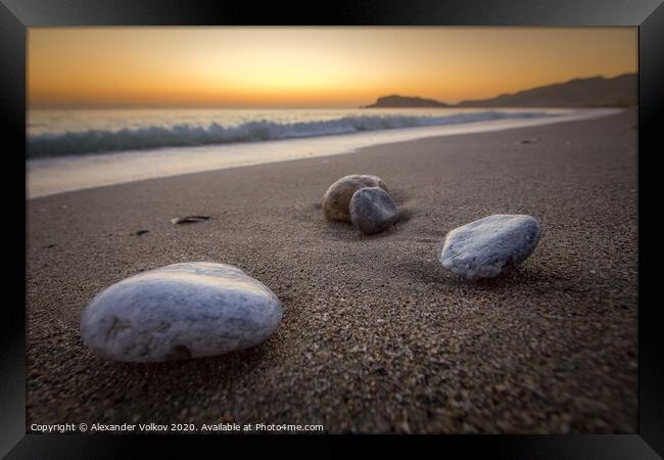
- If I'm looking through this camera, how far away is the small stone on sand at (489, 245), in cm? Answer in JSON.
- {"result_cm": 25.9}
